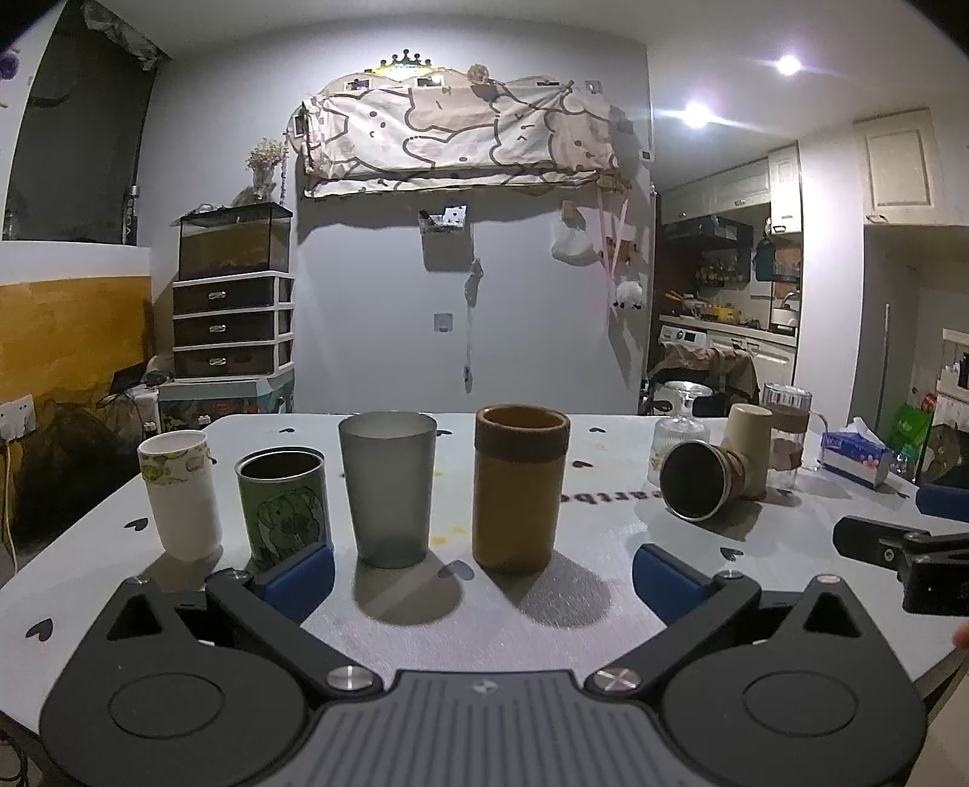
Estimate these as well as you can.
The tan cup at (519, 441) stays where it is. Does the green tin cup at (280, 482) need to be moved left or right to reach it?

right

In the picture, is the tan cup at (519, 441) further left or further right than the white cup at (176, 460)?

right

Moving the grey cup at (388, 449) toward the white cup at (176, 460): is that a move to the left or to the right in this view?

left

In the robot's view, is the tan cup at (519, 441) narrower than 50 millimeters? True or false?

false

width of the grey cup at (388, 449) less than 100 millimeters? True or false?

true

